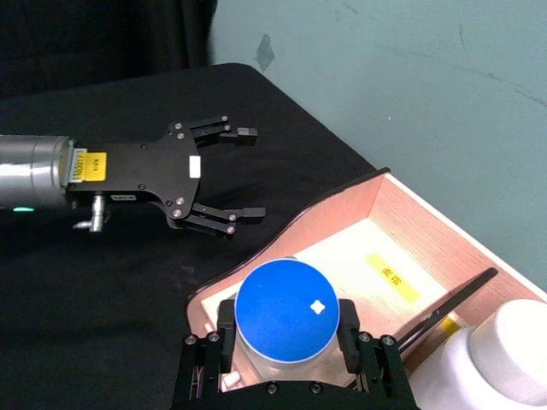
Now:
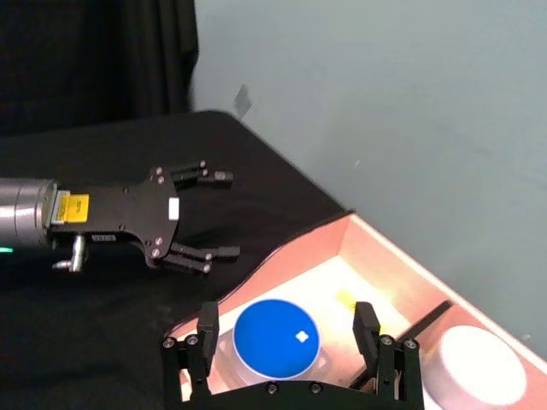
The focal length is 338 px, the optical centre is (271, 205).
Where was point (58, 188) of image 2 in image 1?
[74, 146]
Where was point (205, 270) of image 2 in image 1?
[229, 231]
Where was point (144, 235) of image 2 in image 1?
[165, 195]
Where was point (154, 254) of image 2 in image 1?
[175, 215]
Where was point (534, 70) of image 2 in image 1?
out of view
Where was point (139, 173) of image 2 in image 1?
[158, 130]
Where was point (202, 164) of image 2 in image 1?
[223, 119]
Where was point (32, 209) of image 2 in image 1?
[48, 168]
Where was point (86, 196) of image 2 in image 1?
[104, 154]
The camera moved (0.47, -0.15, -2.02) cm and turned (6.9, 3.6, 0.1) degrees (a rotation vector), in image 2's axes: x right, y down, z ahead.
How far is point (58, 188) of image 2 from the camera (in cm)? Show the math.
In image 1: (74, 146)
Lens distortion: small
With the camera's turn undone = (74, 146) rotated by (-6.9, -3.6, -0.1) degrees = (47, 186)
Parallax in x = 47 - 58 = -11 px
Pixels from centre = 47 - 271 = -224 px
Depth = (focal length * move right - pixels from centre * move ahead) / parallax = (338 * 0.47 - (-224) * (-2.02)) / (-11) = (158.86 - 452.48) / (-11) = -293.62 / (-11) = 26.7 cm
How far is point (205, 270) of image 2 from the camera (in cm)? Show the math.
In image 1: (229, 231)
Lens distortion: small
With the camera's turn undone = (229, 231) rotated by (-6.9, -3.6, -0.1) degrees = (206, 273)
Parallax in y = 273 - 270 = 3 px, too small to triangulate
Estimated depth ≈ 27.2 cm
